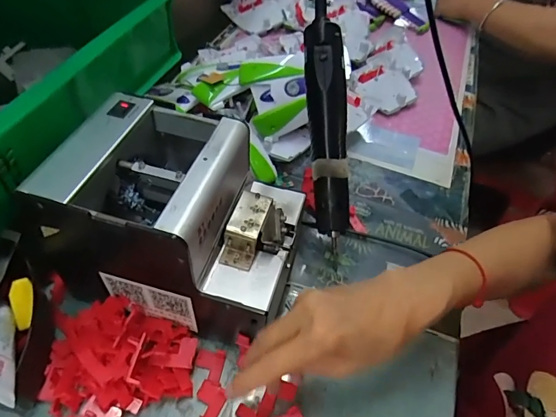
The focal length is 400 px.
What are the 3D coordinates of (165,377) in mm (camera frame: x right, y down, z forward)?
(-87, 130, 317)

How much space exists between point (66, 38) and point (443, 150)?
48.0cm

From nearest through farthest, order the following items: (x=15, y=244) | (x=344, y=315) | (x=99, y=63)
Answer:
(x=344, y=315), (x=15, y=244), (x=99, y=63)

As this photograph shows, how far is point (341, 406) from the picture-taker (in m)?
0.331

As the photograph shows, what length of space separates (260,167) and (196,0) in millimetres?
927

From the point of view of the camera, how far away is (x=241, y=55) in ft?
1.966

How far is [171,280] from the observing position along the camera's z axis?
29.7cm

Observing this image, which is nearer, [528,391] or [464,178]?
[528,391]

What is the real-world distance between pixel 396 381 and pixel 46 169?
32.6 cm

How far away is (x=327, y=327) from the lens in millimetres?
247

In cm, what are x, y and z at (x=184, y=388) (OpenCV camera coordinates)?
(-7.4, 14.2, 32.4)

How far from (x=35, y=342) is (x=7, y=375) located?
6.4cm

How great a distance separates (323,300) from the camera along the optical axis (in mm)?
256

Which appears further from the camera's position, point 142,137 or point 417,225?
point 417,225

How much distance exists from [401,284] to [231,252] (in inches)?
5.14

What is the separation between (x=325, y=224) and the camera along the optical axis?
1.327 feet

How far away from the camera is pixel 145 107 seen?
329 mm

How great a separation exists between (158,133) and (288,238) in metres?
0.146

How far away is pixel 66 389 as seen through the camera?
0.305m

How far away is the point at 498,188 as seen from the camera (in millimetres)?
976

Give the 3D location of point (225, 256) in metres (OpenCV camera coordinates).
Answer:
(-0.041, 0.037, 0.318)

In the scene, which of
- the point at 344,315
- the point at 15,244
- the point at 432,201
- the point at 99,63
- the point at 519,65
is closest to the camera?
the point at 344,315

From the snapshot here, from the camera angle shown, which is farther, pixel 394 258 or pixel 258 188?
pixel 394 258
